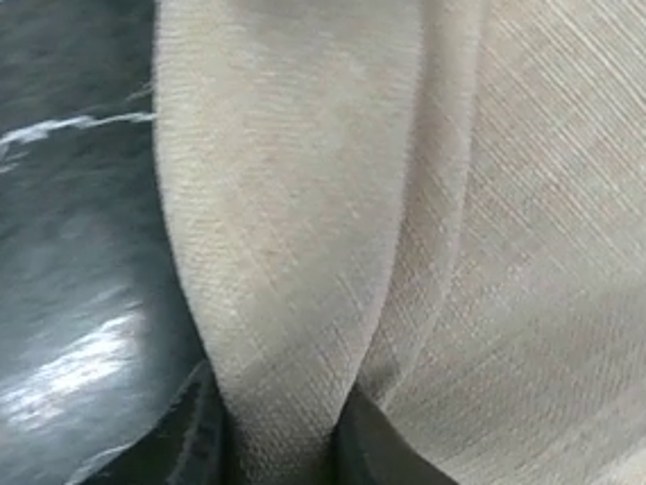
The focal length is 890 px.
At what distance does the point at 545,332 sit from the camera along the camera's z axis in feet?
0.483

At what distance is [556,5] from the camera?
0.454 feet

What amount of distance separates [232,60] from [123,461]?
0.205 feet

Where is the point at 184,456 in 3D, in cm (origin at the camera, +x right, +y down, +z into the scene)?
(-1.6, 2.5, 10.3)

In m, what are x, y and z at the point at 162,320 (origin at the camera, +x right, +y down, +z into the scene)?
(-0.027, 0.013, 0.150)

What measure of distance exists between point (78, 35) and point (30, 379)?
2.30 inches

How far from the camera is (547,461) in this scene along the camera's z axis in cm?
15.1

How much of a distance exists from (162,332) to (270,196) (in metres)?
0.033

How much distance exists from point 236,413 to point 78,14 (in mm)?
67

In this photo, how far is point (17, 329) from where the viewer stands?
0.486 feet

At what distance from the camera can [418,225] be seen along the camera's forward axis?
14.2 cm

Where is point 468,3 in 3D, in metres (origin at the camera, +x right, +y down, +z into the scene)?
(0.022, -0.036, 0.138)

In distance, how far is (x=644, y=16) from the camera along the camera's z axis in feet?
0.454

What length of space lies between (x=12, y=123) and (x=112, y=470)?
68 mm

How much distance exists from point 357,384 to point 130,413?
0.042 meters

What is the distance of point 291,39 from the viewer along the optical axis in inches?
5.27

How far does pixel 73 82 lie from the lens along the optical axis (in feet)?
0.464

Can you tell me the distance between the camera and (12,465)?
0.500 ft
